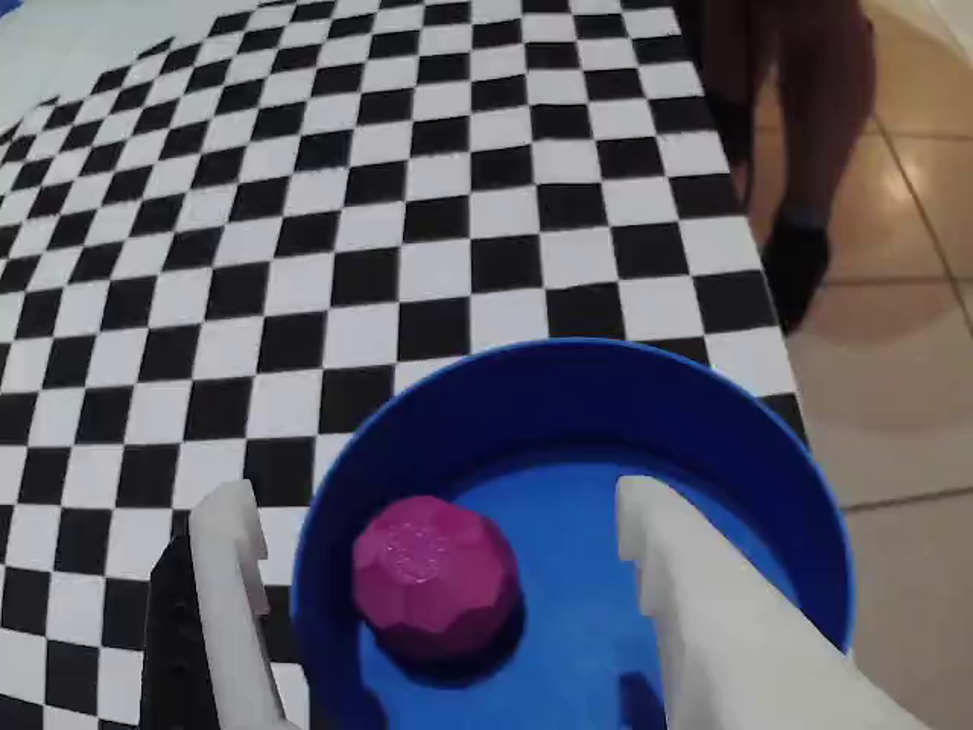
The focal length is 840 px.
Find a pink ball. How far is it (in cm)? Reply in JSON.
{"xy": [437, 572], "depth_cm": 15.4}
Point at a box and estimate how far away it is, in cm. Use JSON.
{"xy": [502, 399], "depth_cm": 17.8}
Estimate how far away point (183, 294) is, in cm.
23.3
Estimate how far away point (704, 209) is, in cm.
24.1
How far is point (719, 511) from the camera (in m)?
0.18
